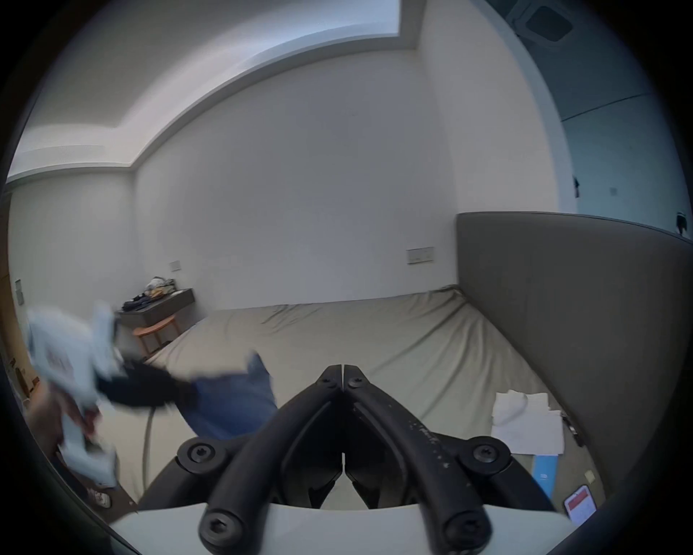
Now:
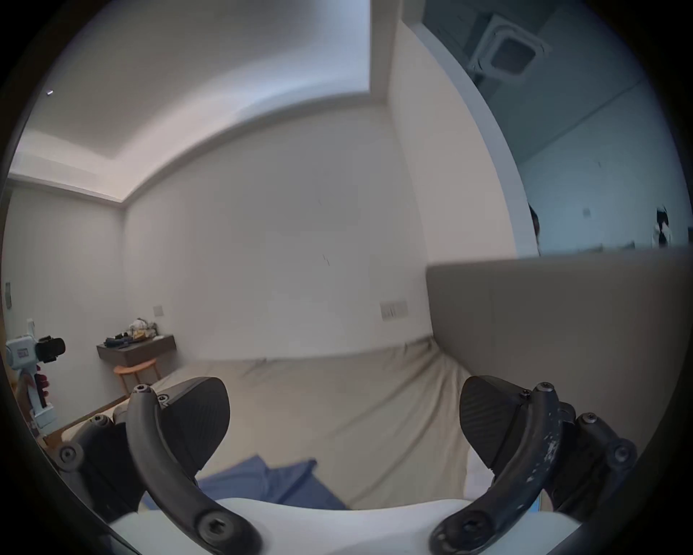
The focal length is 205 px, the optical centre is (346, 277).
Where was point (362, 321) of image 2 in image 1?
[387, 266]
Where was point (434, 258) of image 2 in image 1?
[466, 207]
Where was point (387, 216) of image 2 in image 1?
[416, 159]
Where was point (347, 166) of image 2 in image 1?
[373, 106]
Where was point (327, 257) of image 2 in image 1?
[352, 198]
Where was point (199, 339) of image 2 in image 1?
[218, 289]
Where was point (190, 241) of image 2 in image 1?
[205, 191]
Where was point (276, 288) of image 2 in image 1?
[298, 231]
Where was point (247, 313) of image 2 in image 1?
[268, 259]
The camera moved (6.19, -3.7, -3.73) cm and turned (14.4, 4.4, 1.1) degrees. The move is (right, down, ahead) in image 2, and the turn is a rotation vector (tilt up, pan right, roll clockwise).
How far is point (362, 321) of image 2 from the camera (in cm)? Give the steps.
In image 1: (387, 266)
Lens distortion: small
Without the rotation = (387, 266) rotated by (-14.4, -4.4, -1.1) degrees = (372, 317)
Disparity in x = 372 - 362 = 10 px
Pixels from centre = 372 - 346 = 26 px
Depth = (focal length * move right - pixels from centre * move ahead) / disparity = (205 * 6.19 - 26 * (-3.73)) / 10 = (1268.95 - (-96.98)) / 10 = 1365.93 / 10 = 136.6 cm
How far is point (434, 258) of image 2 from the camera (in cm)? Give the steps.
In image 1: (466, 207)
Lens distortion: too large to triangulate
Depth ~ 122.0 cm
